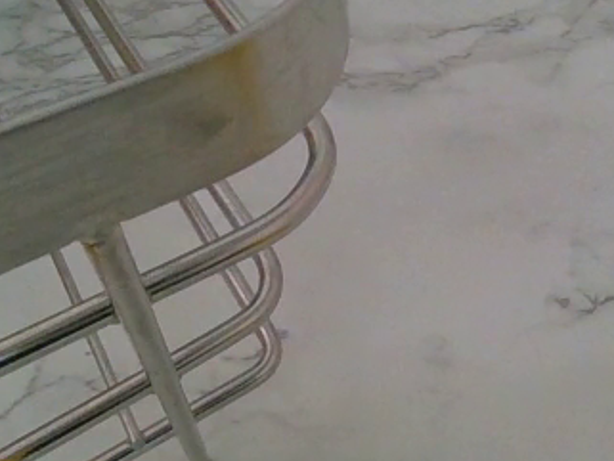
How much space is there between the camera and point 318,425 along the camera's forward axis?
0.160 m

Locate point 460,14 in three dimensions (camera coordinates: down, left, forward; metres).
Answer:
(-0.071, -0.050, 0.241)

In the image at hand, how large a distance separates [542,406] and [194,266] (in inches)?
3.78

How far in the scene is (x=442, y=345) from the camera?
16.9 cm

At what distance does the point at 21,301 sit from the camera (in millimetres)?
185

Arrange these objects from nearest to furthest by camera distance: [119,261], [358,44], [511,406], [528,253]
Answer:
1. [119,261]
2. [511,406]
3. [528,253]
4. [358,44]

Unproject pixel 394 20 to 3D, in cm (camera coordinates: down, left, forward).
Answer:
(-6.8, -2.9, 24.1)

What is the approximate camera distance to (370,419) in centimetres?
16.0

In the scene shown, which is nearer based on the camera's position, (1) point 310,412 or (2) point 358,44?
(1) point 310,412

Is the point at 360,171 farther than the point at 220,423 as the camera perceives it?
Yes

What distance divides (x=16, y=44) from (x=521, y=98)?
0.158m

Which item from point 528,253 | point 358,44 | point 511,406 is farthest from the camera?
point 358,44

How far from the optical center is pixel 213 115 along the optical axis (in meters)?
0.067

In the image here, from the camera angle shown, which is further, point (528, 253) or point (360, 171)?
point (360, 171)

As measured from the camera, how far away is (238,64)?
0.065 meters

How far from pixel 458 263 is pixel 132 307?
108 millimetres

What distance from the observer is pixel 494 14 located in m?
0.240

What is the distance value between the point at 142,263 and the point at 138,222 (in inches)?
0.51

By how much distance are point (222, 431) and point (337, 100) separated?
4.04 inches

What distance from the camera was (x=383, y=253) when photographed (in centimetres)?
18.5

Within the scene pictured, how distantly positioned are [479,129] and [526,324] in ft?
0.208

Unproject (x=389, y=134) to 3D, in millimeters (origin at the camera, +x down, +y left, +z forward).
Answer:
(-27, -23, 210)

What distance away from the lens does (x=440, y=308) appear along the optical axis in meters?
0.174
